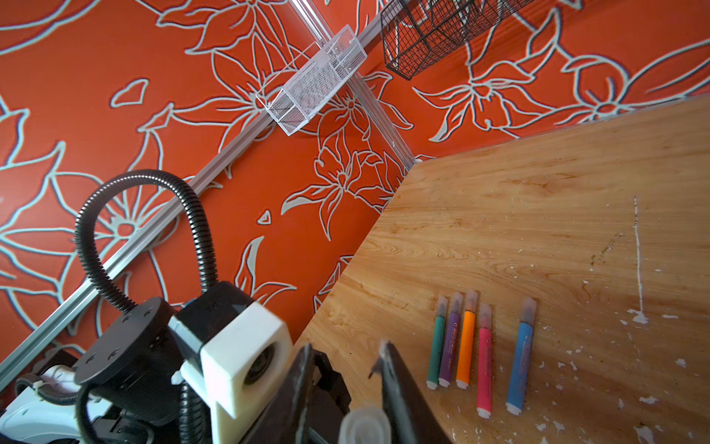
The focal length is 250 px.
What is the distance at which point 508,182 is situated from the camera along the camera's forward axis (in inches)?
20.46

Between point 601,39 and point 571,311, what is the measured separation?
17.04 inches

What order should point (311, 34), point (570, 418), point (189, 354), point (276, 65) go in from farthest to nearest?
point (311, 34)
point (276, 65)
point (570, 418)
point (189, 354)

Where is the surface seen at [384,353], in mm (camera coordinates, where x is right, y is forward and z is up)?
(13, 86, -45)

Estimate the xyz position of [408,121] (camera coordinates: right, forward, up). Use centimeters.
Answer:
(19.7, 79.9, 28.0)

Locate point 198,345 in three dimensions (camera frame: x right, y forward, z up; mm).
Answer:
(-61, 102, -50)

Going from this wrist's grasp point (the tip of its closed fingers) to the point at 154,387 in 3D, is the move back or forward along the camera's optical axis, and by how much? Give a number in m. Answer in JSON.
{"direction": "forward", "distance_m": 0.064}

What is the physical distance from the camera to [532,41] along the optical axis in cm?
47.5

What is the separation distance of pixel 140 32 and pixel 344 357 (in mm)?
767

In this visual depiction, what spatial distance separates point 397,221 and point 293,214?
0.963 ft

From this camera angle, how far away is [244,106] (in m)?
0.633

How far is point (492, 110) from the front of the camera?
2.002ft

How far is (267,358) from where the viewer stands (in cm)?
11.3

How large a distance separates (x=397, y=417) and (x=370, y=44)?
0.758 metres

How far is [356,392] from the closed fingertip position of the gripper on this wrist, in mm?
416

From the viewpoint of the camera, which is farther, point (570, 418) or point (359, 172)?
point (359, 172)

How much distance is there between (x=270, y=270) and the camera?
664 millimetres

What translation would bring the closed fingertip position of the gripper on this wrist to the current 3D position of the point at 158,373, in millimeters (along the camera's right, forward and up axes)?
(-119, 64, -44)

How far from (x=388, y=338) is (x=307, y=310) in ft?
1.049

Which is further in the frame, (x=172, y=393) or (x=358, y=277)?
(x=358, y=277)

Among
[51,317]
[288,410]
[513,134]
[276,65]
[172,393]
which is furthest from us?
[276,65]

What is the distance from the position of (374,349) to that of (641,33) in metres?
0.655

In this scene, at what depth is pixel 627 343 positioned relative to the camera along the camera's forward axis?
26.0 cm

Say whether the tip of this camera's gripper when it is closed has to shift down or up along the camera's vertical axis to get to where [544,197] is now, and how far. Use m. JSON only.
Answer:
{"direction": "up", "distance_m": 0.079}

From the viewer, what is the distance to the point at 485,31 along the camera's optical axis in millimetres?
509

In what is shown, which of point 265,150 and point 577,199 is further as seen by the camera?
point 265,150

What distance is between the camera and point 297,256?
2.310 ft
